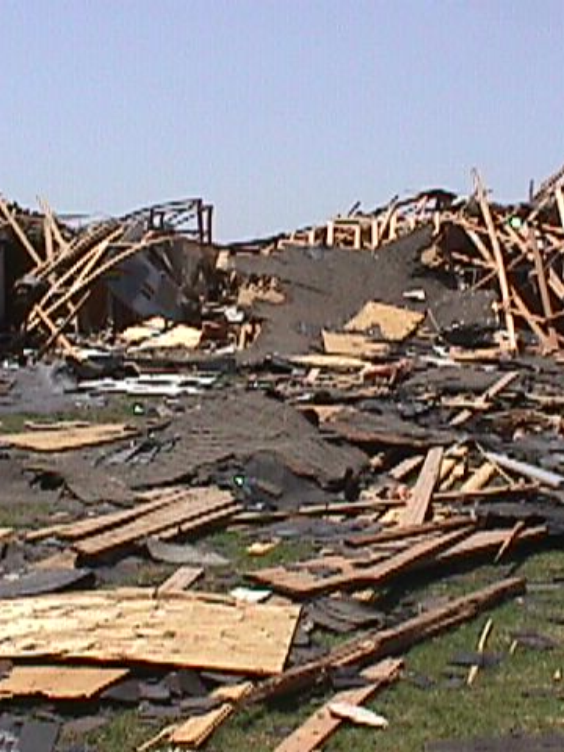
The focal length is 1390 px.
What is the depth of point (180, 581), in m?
7.824
